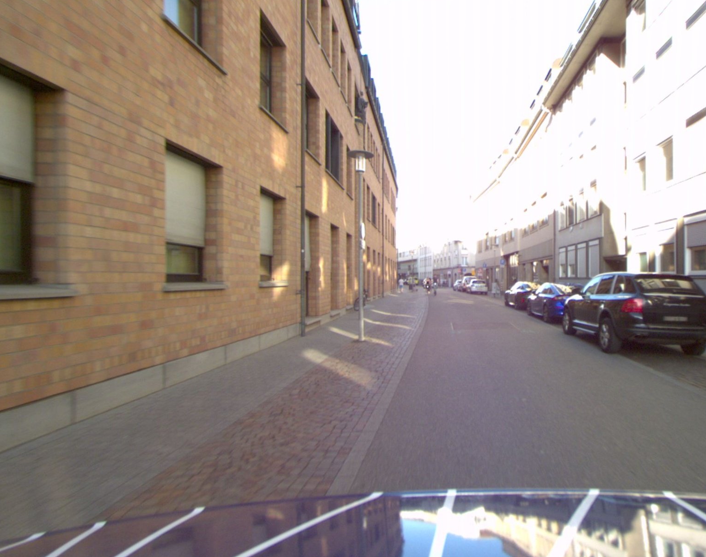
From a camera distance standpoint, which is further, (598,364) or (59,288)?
(598,364)

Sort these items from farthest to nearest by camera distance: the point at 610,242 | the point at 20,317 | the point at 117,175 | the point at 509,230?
the point at 509,230
the point at 610,242
the point at 117,175
the point at 20,317

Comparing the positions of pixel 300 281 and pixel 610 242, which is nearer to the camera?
pixel 300 281

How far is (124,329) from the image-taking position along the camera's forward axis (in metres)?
5.96

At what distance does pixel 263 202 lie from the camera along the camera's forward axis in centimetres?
1054

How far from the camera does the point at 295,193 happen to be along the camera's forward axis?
1165cm

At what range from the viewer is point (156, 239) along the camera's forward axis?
6.52 m

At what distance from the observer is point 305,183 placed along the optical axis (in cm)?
1244

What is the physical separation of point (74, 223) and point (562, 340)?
31.5ft

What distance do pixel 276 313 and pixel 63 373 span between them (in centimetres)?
538

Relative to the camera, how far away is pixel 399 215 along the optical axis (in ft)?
169

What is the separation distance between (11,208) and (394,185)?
4185cm

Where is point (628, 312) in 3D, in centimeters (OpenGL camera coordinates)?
(511, -63, -689)

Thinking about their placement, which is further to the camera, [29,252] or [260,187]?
[260,187]

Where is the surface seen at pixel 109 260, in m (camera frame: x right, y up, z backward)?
(-2.71, 0.21, -5.75)

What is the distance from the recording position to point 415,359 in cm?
851

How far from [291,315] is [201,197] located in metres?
4.17

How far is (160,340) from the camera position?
21.6 feet

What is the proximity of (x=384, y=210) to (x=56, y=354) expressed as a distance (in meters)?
29.8

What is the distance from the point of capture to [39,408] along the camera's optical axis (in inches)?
193

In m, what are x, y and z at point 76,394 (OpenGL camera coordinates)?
(-2.82, -1.24, -5.34)

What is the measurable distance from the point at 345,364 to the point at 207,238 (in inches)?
133

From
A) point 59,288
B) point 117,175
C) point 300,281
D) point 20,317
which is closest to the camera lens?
point 20,317
